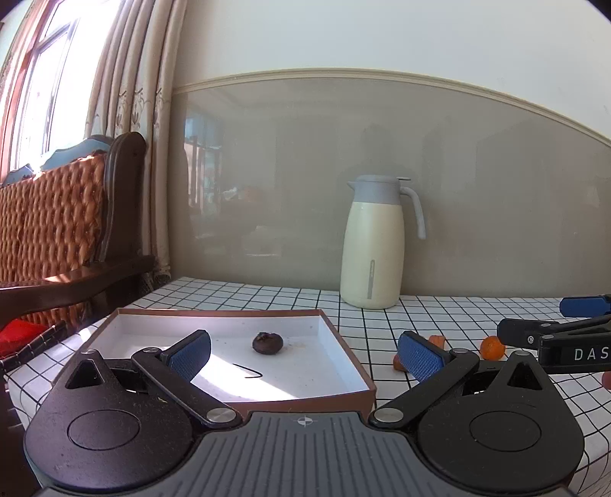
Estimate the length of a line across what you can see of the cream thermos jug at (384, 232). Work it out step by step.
Real span: about 26.7 cm
Endpoints: (379, 308), (389, 176)
Span in the image = sqrt((389 - 379)^2 + (308 - 176)^2) = 132 px
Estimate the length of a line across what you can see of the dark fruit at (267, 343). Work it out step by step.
Real span: about 4.2 cm
Endpoints: (252, 343), (283, 343)
Span in the image = 283 - 252 = 31 px
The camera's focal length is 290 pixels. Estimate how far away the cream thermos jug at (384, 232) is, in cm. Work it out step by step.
Distance = focal length * real span / span in the image = 290 * 26.7 / 132 = 58.7 cm
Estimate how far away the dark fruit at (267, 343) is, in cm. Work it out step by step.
Distance = focal length * real span / span in the image = 290 * 4.2 / 31 = 39.3 cm
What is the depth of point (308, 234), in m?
0.700
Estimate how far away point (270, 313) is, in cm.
43.0
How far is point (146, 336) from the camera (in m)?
0.388
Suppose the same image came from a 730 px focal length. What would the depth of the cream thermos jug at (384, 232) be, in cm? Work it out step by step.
Distance = focal length * real span / span in the image = 730 * 26.7 / 132 = 147.7 cm
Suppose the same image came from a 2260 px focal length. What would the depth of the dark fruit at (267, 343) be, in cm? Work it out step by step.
Distance = focal length * real span / span in the image = 2260 * 4.2 / 31 = 306.2 cm
